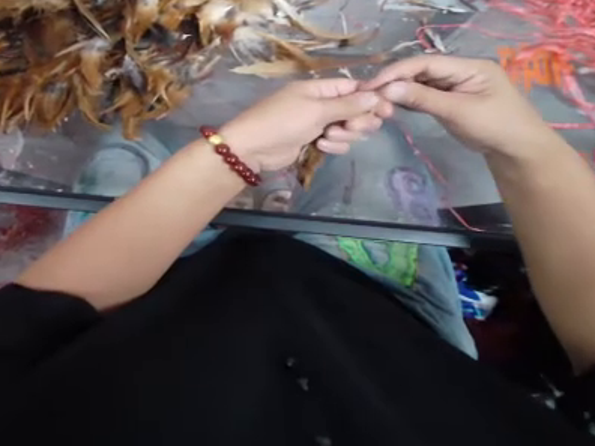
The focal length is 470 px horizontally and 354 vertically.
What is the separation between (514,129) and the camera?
334mm

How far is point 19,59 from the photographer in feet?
1.129

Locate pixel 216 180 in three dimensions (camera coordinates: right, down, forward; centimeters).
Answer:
(-5.4, -3.6, 32.5)

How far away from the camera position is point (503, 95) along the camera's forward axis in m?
0.328

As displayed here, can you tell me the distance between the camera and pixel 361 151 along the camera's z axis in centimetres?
59.5

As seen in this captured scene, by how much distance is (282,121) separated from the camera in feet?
0.984

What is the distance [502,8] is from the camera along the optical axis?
0.462 m

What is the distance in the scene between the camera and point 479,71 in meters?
0.316

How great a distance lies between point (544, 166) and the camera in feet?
1.135

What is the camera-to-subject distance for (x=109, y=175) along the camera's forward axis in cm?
55.5
